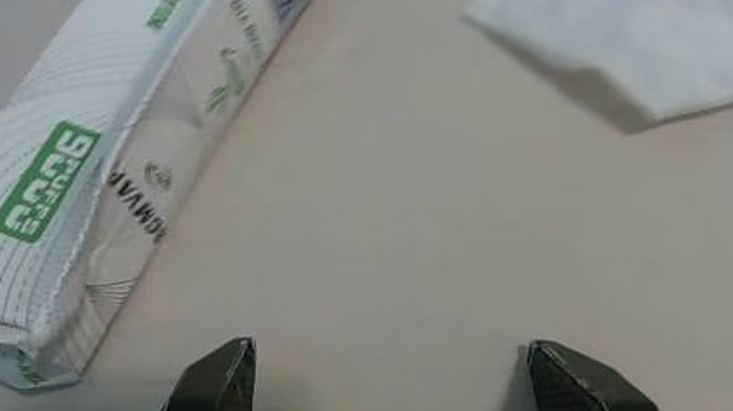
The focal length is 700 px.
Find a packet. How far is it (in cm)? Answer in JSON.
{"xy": [30, 251], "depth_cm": 11.5}
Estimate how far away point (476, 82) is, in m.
0.14
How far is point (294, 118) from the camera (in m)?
0.15
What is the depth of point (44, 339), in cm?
11.1
